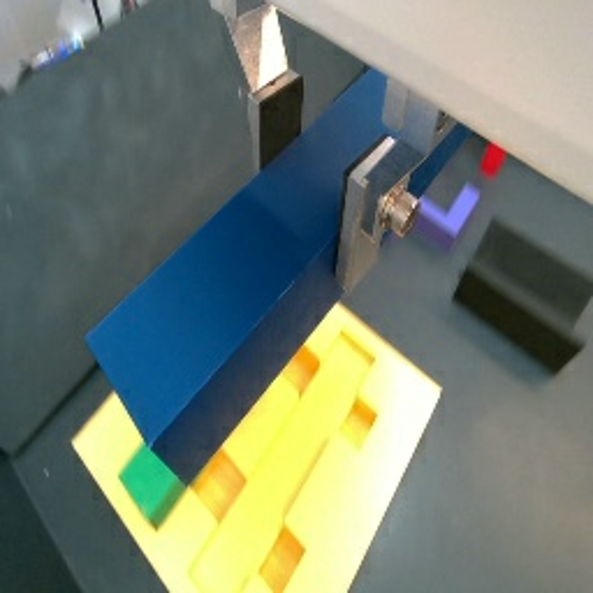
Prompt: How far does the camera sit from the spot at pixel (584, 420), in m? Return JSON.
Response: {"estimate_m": 0.362}

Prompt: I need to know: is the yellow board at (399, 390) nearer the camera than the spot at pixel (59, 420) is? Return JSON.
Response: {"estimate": true}

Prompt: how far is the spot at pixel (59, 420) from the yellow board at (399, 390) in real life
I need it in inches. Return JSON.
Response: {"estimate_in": 13.6}

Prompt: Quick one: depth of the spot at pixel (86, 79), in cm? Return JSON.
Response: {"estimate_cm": 38.1}

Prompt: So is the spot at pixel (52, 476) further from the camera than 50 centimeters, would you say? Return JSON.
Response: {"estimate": false}

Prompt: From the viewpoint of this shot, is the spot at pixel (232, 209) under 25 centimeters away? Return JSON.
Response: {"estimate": true}

